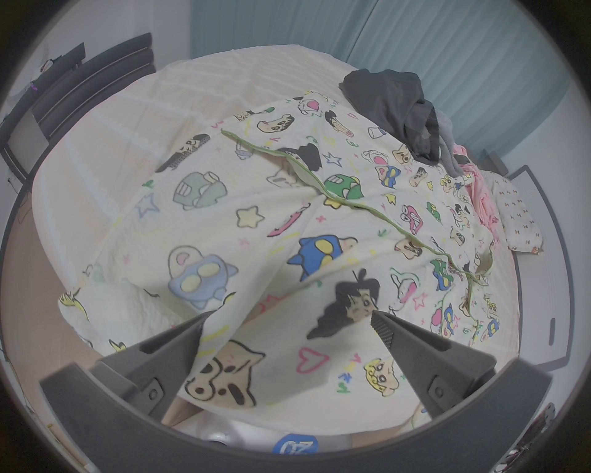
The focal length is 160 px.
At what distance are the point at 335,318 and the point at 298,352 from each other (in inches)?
1.42

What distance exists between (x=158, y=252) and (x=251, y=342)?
89 mm

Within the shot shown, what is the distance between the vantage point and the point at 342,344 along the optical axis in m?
0.106

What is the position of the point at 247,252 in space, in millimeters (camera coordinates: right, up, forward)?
(-33, -11, 108)

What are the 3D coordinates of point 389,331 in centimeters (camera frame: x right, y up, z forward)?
(5.1, -5.2, 7.1)

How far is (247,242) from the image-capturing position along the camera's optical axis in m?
0.110

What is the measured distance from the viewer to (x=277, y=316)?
0.102m

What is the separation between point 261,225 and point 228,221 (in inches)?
0.95

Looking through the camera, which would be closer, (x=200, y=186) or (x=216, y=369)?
(x=216, y=369)

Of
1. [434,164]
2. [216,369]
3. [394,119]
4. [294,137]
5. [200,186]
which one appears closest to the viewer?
[216,369]

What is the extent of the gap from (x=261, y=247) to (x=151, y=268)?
83 millimetres

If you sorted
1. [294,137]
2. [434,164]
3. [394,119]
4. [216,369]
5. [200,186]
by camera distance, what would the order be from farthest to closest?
[434,164], [394,119], [294,137], [200,186], [216,369]

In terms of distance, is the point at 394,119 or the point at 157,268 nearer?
the point at 157,268

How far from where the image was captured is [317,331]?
0.337ft

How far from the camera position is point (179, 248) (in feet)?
0.313

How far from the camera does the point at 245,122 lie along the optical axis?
17.3 centimetres

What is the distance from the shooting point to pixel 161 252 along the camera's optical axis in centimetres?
9.1

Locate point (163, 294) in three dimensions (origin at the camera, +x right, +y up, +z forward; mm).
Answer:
(-92, -41, 89)

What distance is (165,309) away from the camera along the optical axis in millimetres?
87

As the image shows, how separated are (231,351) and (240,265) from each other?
0.194 feet

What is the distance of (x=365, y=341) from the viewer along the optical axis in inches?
4.33

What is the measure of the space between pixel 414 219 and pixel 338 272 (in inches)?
5.92

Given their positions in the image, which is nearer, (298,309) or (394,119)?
(298,309)
